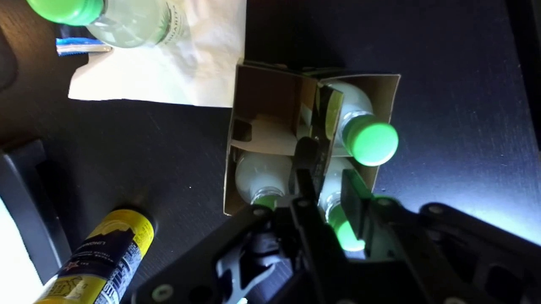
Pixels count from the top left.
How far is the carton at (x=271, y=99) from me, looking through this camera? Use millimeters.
I'd estimate 282mm.

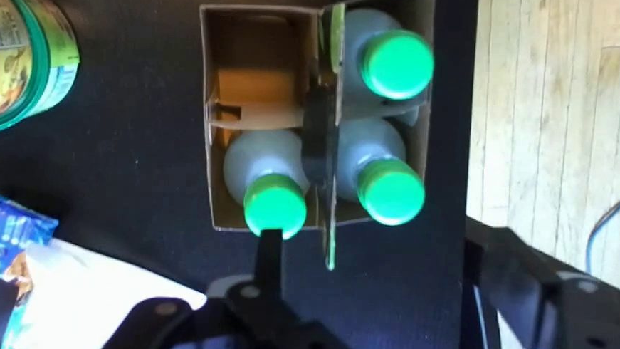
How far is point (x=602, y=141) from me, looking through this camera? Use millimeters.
I'd estimate 1245mm.

